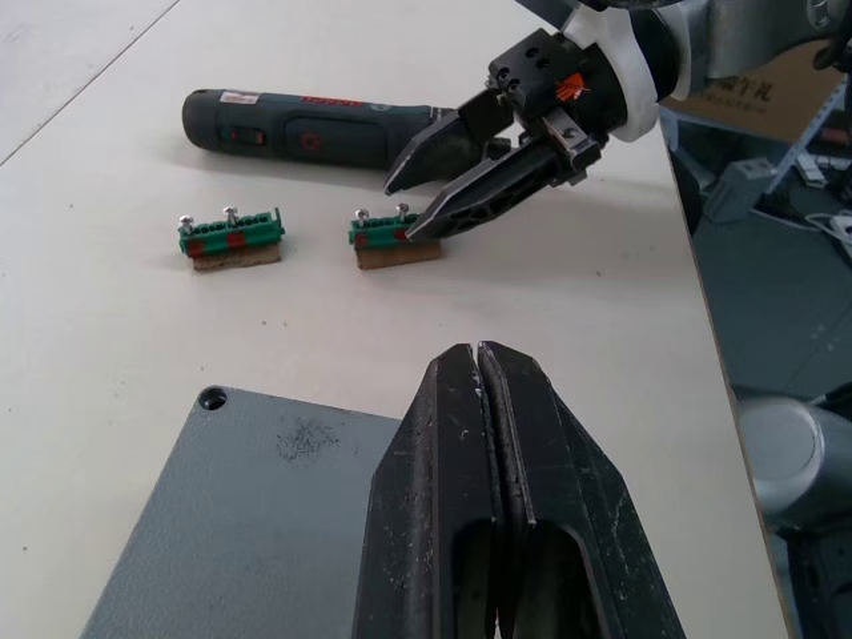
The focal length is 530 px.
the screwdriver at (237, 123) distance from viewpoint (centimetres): 28.2
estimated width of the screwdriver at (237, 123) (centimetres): 3.3
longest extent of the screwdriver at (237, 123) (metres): 0.125
